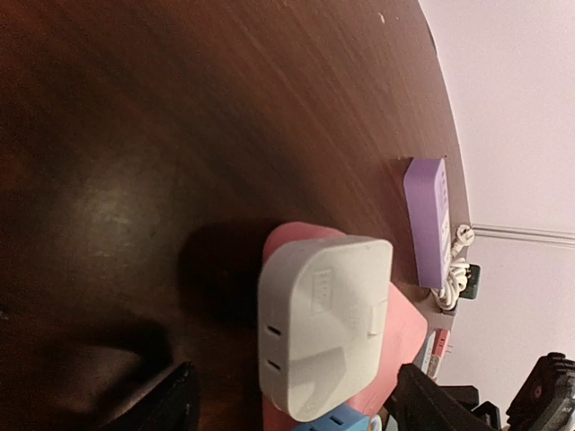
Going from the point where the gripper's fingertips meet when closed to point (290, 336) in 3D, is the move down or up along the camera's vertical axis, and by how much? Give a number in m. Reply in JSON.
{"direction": "up", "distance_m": 0.021}

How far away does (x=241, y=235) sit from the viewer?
12.0cm

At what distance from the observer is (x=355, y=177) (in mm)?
190

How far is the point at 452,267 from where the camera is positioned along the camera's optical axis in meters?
0.420

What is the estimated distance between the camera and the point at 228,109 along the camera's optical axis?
0.355 ft

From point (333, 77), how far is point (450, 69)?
386 millimetres

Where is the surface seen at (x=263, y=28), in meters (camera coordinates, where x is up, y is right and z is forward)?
(0.088, -0.014, 0.116)

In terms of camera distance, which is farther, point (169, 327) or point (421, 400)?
point (169, 327)

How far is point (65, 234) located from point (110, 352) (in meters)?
0.040

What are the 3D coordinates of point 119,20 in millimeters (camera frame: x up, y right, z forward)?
(64, -55, 69)

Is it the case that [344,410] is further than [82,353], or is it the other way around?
[344,410]

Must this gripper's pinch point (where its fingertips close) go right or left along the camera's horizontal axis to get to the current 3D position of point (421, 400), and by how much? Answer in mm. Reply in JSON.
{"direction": "right", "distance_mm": 36}

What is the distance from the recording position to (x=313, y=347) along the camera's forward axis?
89mm

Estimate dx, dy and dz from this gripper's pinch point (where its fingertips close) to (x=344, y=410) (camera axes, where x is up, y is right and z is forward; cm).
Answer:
(-3.5, 2.2, 3.0)

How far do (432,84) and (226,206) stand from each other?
37.2 cm

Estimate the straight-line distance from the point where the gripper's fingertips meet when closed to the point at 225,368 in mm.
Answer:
40

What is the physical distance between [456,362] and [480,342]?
0.085 meters

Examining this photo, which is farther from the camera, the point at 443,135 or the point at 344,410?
the point at 443,135

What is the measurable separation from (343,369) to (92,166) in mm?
108

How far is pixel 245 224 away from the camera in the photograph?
121mm

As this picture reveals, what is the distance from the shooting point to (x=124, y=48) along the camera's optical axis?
0.238ft

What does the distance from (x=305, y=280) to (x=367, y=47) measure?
0.628 feet

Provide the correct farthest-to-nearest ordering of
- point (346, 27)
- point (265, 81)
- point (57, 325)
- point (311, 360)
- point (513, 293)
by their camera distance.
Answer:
1. point (513, 293)
2. point (346, 27)
3. point (265, 81)
4. point (311, 360)
5. point (57, 325)

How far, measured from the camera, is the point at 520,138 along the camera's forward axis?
18.52 inches

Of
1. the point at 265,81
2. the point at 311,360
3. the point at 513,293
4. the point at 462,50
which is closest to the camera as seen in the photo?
the point at 311,360

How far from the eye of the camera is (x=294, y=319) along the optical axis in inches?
3.25

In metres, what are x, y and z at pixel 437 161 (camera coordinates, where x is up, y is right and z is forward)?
(0.060, 0.136, 0.265)
